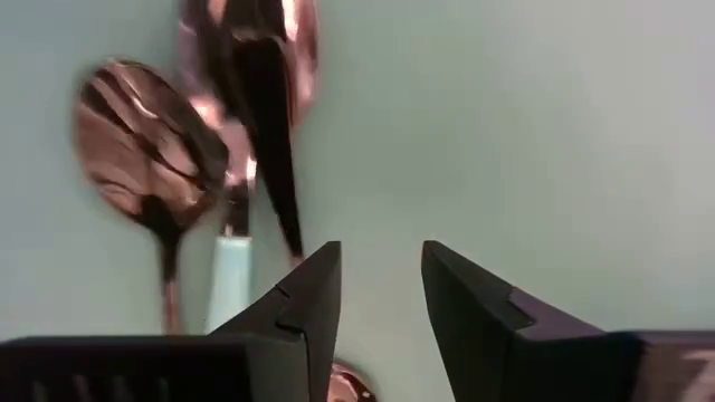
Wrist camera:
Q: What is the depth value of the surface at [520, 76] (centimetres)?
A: It's 11.5 cm away.
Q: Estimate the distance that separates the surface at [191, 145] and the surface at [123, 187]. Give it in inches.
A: The distance is about 1.0 in.
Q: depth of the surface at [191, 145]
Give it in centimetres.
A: The surface at [191, 145] sits about 10.9 cm away.
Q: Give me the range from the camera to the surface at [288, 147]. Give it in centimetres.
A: Approximately 11.3 cm.
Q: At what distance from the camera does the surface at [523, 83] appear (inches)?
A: Maybe 4.6 in.
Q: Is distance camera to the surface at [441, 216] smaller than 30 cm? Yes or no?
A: Yes
